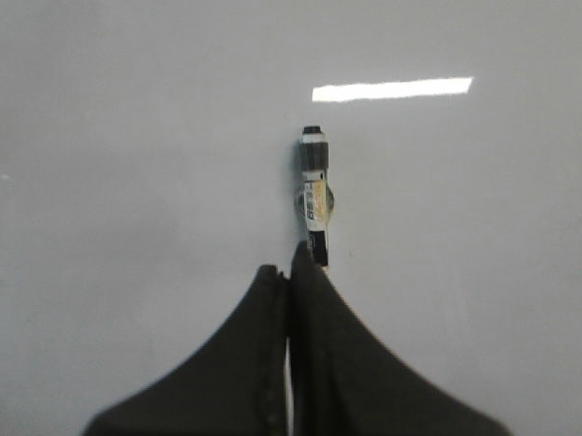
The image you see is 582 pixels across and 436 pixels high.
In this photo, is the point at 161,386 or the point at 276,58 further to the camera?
the point at 276,58

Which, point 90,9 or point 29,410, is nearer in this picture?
point 90,9

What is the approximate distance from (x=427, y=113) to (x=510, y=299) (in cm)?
16.5

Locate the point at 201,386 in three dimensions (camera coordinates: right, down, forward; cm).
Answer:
(-1.1, 2.2, 6.4)

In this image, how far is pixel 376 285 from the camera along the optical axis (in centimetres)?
39.0

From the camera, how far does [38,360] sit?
0.396 meters

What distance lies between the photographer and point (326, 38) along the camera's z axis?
345mm

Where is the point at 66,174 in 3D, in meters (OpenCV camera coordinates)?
(-0.168, -0.033, 0.363)

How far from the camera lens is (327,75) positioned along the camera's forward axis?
0.351 metres

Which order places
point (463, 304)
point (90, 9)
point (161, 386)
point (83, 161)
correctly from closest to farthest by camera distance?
point (161, 386) → point (90, 9) → point (83, 161) → point (463, 304)

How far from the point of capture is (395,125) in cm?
36.1

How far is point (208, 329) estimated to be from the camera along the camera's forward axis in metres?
0.394

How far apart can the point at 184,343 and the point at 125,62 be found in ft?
0.728

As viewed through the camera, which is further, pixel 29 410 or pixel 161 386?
pixel 29 410

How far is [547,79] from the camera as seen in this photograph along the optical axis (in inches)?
13.98

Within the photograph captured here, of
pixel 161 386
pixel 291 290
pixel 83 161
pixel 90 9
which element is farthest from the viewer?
pixel 83 161

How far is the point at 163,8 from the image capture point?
0.337 meters

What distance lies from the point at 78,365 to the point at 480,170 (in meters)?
0.352

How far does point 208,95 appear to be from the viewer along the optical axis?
352 mm

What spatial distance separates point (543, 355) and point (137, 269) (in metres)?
0.336

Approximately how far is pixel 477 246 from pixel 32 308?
0.353 meters

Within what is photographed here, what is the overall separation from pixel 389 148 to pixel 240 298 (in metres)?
0.167

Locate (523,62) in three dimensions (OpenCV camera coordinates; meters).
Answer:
(0.171, -0.115, 0.352)
